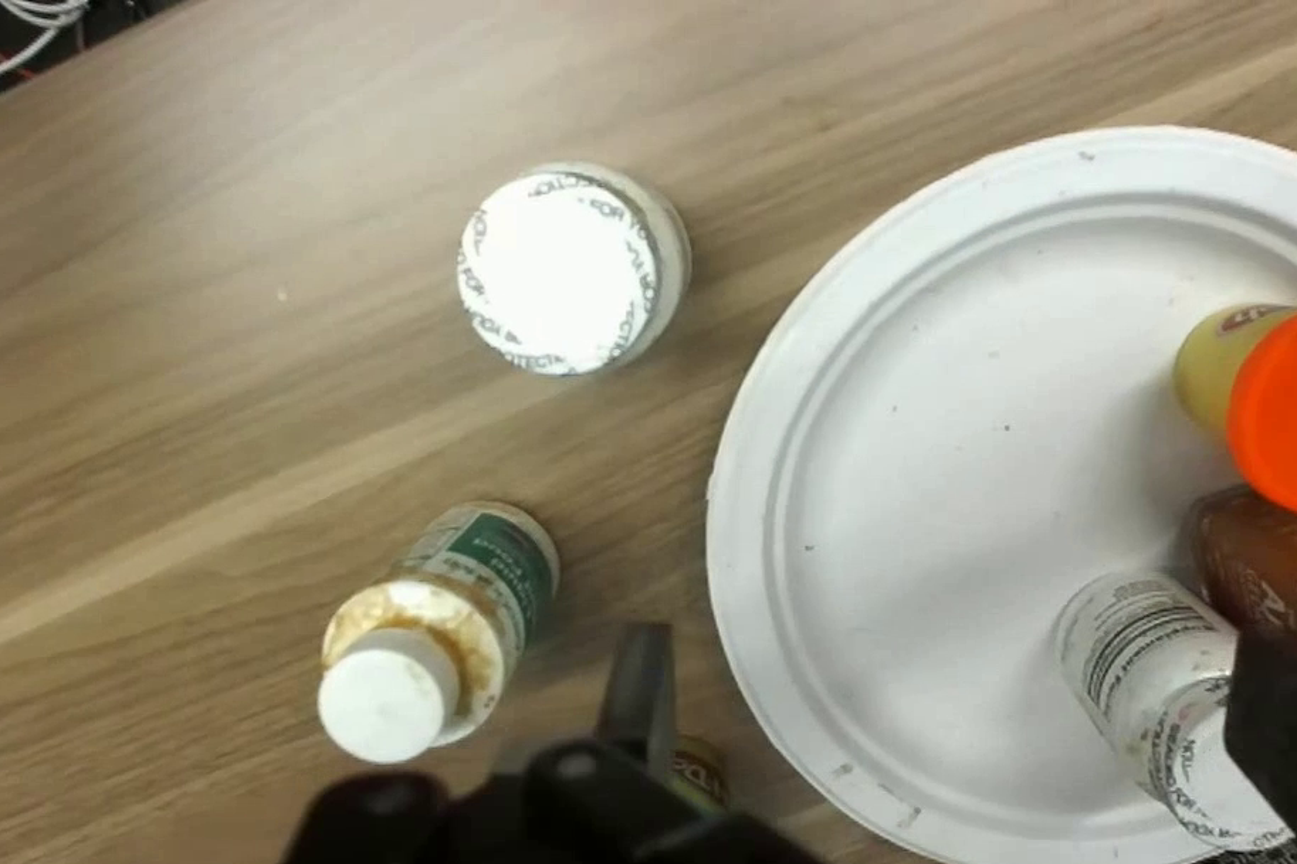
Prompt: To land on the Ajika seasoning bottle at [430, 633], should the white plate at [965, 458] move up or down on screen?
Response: Down.

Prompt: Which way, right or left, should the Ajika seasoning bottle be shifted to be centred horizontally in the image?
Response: Right.

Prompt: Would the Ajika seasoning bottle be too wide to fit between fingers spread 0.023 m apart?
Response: Yes.

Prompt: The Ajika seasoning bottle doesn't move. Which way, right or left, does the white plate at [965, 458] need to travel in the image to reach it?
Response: Left.

